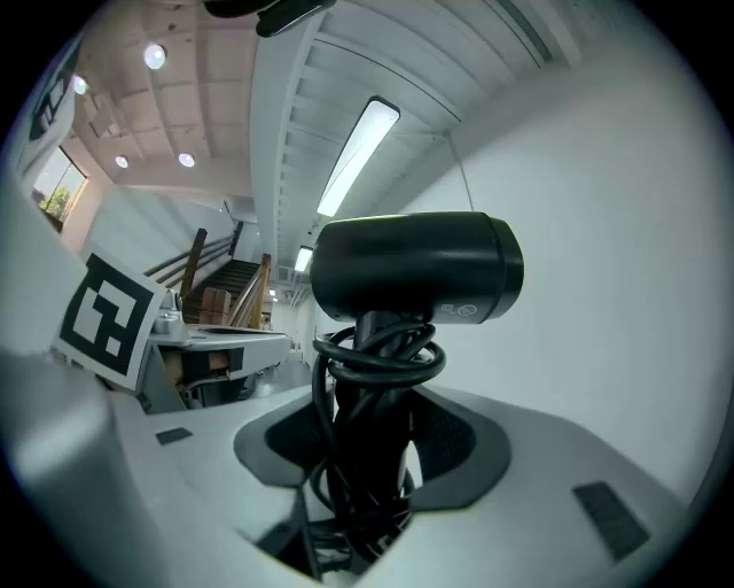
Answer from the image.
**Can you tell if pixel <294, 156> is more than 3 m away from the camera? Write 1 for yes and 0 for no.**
0

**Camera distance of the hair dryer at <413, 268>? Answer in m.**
0.092 m

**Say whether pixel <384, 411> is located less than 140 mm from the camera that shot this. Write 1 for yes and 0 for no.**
1

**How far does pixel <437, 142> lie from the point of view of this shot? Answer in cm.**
96.2 cm

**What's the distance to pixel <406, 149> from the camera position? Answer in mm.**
1119 mm

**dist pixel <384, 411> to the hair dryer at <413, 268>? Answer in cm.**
8.0 cm

